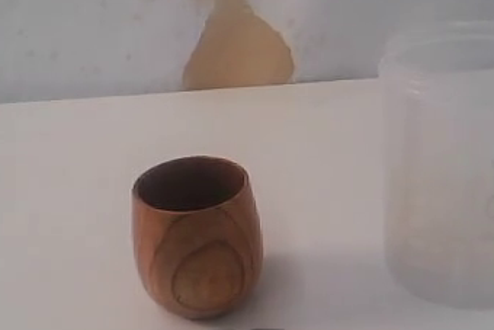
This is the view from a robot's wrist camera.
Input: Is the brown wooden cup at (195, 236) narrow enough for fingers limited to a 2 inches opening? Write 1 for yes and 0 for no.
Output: 0
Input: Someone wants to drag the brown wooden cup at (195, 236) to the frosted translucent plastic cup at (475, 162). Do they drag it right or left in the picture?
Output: right
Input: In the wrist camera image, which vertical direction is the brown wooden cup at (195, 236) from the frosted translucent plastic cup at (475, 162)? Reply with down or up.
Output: down
